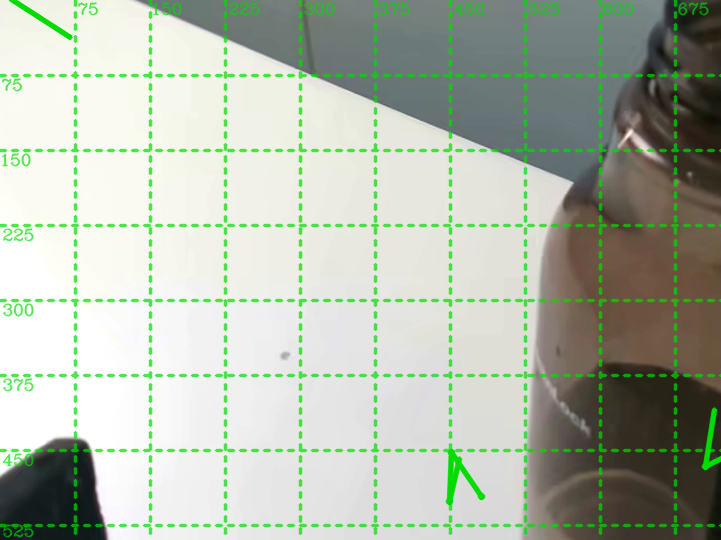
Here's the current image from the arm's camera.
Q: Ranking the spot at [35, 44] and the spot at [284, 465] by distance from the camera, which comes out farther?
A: the spot at [35, 44]
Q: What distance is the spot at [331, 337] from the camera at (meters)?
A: 0.341 meters
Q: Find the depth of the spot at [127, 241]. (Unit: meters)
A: 0.376 meters
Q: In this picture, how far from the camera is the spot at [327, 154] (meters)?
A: 0.408 meters
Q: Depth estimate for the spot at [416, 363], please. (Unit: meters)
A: 0.336 meters
